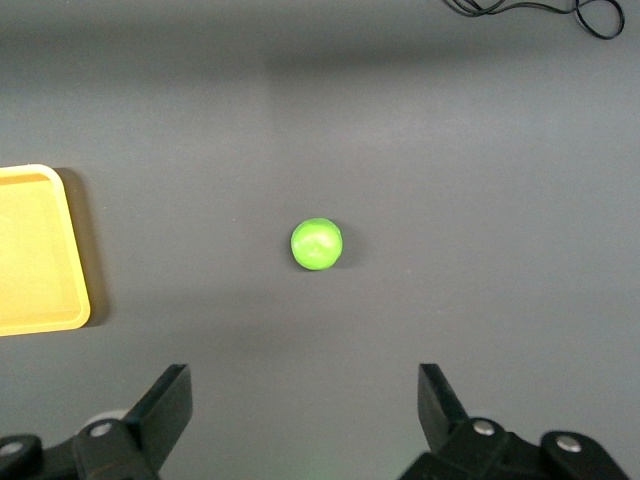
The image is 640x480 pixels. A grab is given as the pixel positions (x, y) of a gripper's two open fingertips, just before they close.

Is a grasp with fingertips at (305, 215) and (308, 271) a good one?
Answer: Yes

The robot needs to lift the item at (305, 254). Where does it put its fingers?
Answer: [[287, 237], [346, 248]]

